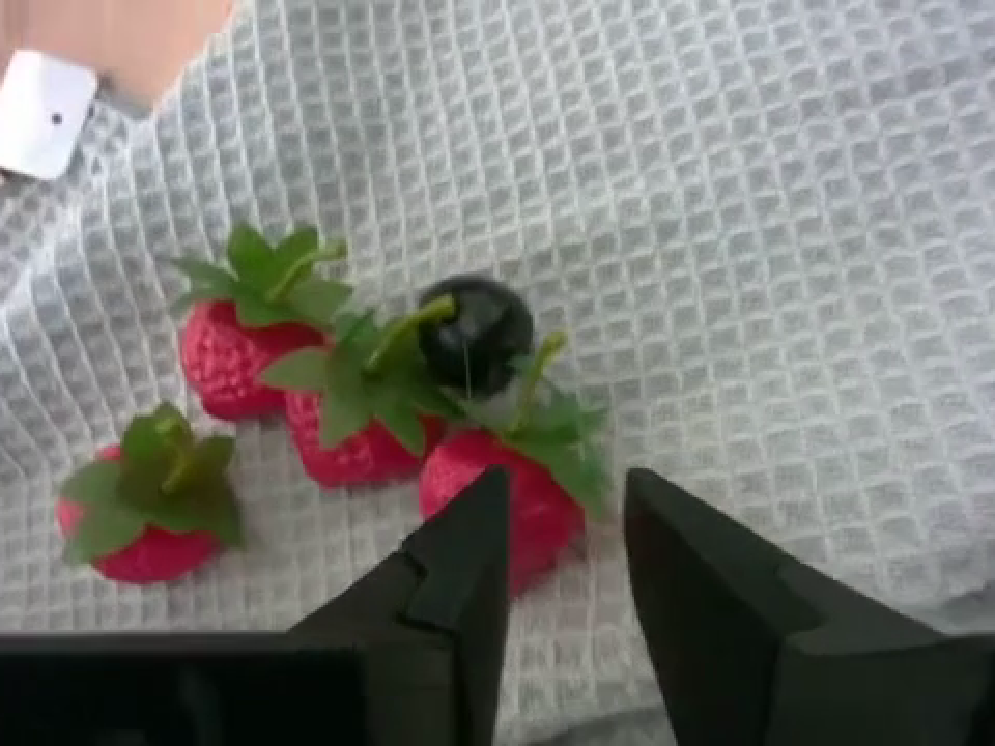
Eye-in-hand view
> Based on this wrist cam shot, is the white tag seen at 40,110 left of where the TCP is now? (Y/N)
Y
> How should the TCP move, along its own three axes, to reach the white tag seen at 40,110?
14.9 centimetres to the left; 6.3 centimetres up; 11.5 centimetres forward
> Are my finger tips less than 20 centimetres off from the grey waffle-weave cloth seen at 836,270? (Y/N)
Y
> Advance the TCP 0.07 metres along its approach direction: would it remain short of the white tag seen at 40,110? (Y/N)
Y
